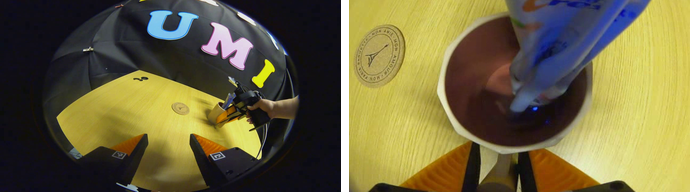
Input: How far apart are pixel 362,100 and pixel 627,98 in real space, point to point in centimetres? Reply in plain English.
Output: The actual distance between pixel 362,100 and pixel 627,98 is close to 30.5cm.
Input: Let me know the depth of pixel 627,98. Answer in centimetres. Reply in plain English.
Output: The camera sees pixel 627,98 at a depth of 18.0cm.
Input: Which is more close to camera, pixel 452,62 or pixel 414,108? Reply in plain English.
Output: Of the two, pixel 452,62 and pixel 414,108, the one nearest the camera is pixel 452,62.
